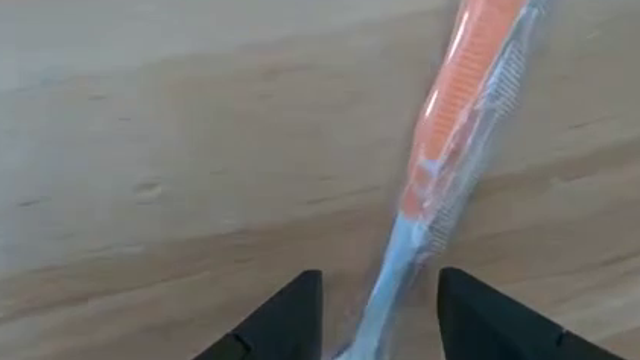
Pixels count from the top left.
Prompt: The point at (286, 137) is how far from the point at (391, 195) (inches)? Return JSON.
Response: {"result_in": 1.0}

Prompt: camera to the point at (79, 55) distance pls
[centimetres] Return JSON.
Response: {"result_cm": 9.5}

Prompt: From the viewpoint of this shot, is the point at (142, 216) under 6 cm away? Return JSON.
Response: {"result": false}

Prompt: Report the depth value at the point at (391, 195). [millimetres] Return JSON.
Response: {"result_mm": 106}

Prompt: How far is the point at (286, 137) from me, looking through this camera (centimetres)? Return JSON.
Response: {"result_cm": 10.2}

